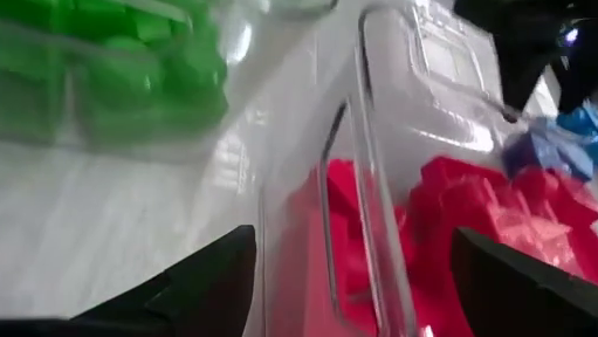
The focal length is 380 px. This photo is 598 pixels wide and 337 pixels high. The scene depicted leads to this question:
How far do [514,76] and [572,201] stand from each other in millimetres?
106

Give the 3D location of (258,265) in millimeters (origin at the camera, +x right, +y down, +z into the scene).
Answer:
(-20, 48, 187)

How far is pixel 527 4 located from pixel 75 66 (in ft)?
0.802

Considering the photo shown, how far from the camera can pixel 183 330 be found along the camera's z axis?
6.1 centimetres

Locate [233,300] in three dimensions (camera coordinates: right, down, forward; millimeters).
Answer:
(-14, 29, 82)

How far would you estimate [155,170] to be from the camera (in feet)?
0.617

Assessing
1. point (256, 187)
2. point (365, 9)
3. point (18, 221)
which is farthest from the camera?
point (365, 9)

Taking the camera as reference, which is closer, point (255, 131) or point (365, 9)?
point (255, 131)

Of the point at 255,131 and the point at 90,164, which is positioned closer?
the point at 90,164

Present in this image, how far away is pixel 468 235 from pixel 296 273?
0.090 metres

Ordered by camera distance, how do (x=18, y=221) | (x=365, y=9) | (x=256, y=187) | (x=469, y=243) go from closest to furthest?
(x=469, y=243)
(x=18, y=221)
(x=256, y=187)
(x=365, y=9)

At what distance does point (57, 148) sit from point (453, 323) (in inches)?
7.53

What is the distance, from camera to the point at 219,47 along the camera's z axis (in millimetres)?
180

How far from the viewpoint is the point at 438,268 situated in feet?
0.577

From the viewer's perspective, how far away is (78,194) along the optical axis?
166mm

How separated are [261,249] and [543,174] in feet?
0.562

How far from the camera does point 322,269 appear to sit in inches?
6.08

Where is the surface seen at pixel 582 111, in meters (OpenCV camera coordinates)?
(0.343, -0.069, 0.437)

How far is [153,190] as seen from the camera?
0.183 metres

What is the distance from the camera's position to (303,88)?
272mm

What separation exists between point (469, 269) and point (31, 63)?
0.157 metres

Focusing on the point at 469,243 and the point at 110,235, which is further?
the point at 110,235

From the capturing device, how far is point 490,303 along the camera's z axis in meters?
0.083
